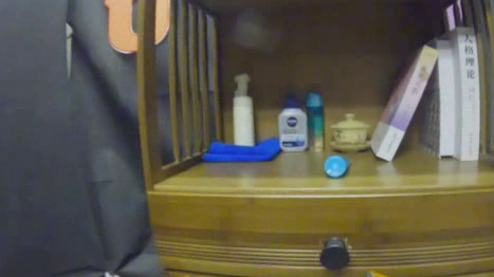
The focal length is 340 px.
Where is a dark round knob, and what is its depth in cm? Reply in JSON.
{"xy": [334, 257], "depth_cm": 40.0}
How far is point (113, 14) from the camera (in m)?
1.07
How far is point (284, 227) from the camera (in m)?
0.44
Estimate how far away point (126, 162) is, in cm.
118.6
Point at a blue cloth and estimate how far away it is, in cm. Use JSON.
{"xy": [263, 151], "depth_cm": 65.3}
